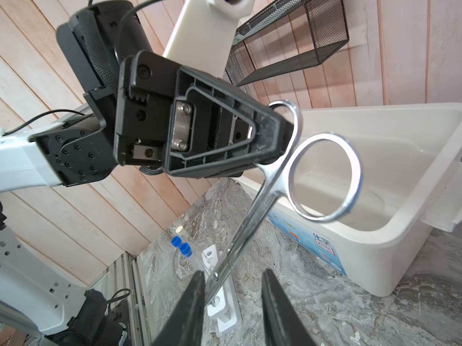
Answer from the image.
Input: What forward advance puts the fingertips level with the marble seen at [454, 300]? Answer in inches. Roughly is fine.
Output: Estimated 3 inches.
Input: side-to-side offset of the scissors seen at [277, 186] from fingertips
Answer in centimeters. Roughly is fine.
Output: It's 2 centimeters to the right.
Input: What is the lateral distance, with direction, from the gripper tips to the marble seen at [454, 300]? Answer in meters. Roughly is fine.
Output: Estimate: 0.28 meters to the right.
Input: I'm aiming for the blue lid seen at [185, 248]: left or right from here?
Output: I'm going with left.
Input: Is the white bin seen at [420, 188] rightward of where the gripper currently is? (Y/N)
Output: Y
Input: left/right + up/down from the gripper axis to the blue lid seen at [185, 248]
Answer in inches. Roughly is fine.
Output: It's 3 inches to the left and 6 inches down in the gripper's frame.
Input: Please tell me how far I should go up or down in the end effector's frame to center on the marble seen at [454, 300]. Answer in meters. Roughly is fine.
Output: The TCP, moving up or down in the gripper's own frame to center on the marble seen at [454, 300], needs to go 0.16 meters down.
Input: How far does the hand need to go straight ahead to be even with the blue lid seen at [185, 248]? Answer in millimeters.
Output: Estimated 169 millimeters.
